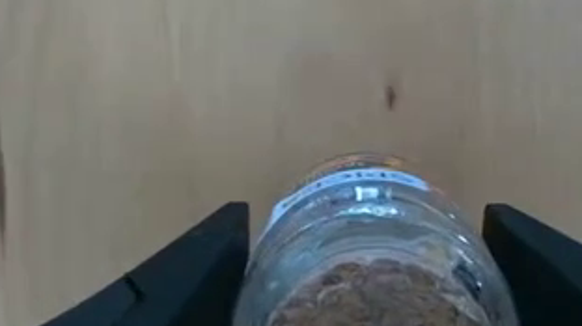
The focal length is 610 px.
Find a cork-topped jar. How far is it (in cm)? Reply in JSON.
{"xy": [372, 315], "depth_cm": 7.4}
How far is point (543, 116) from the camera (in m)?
0.128
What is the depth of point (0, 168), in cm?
13.2
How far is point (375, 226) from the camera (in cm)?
8.1
